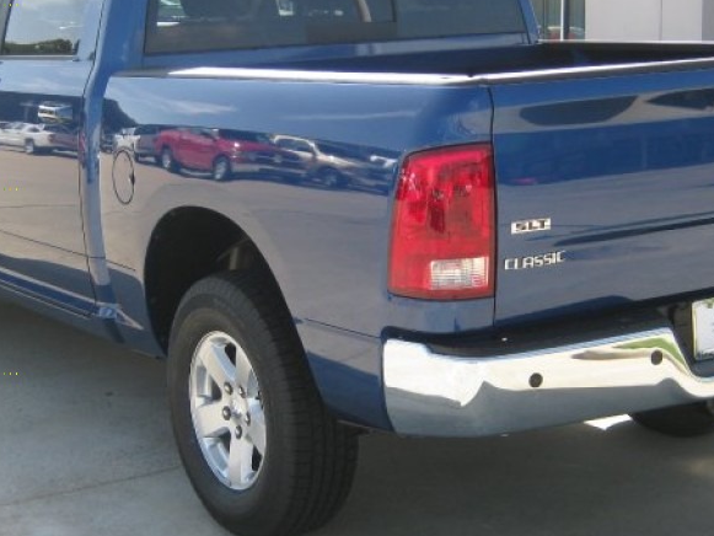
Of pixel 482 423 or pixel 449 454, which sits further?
pixel 449 454

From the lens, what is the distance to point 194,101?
15.1 ft

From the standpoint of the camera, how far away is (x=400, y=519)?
488cm

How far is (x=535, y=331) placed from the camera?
389cm

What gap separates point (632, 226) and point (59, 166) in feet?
7.50

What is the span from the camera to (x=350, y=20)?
5.68m

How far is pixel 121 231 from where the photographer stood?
5070 mm

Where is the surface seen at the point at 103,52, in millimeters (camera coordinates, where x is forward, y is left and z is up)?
(5228, 885, 754)

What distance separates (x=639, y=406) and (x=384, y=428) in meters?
0.70

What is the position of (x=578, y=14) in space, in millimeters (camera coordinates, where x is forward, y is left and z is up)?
(19337, -2880, 3304)

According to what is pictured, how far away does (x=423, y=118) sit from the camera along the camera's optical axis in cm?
374

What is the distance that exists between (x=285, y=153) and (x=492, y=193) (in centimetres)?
73

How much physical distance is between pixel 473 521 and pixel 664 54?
2.03 meters

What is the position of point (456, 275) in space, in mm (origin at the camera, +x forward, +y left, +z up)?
(3761, -251, -20)

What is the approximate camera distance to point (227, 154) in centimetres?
444

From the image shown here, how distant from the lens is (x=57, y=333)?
7472mm

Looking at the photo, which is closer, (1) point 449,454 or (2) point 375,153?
(2) point 375,153

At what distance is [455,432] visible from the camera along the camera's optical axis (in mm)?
3855

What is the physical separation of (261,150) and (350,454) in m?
0.94

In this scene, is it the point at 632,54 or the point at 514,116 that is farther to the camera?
the point at 632,54

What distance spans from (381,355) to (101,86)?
1.80 meters
